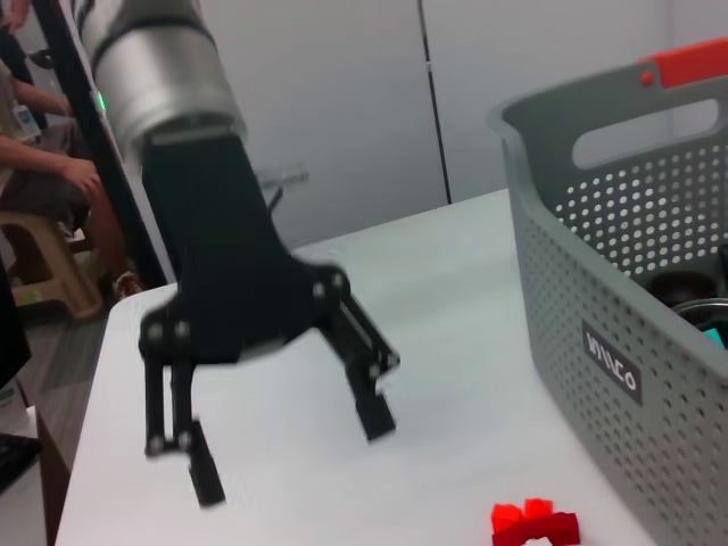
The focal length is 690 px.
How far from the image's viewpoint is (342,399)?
535mm

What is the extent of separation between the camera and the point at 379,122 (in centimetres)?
88.4

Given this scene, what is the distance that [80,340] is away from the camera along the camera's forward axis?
2.295m

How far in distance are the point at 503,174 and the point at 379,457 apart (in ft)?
1.864

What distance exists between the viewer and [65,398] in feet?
6.627

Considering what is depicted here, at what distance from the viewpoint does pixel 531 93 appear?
455mm

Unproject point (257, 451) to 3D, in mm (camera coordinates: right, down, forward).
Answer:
(-82, 127, 504)

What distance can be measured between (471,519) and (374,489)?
0.068m

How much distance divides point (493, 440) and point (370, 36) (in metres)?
0.554

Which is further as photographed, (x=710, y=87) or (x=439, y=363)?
(x=439, y=363)

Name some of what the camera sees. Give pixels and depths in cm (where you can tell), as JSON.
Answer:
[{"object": "pale wall", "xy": [329, 101], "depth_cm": 86.0}, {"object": "person", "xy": [47, 171]}, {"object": "block", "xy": [535, 526], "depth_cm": 38.0}, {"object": "wooden stool", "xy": [51, 257], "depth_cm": 231.1}]

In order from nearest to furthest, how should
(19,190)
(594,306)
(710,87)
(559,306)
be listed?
(594,306)
(559,306)
(710,87)
(19,190)

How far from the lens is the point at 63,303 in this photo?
2.456 metres

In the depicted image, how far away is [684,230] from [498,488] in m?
0.250

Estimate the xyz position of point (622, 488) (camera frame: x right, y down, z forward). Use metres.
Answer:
(0.138, 0.116, 0.380)

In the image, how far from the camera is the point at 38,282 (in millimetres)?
2433

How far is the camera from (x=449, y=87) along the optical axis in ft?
2.887

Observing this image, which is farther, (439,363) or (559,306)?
(439,363)
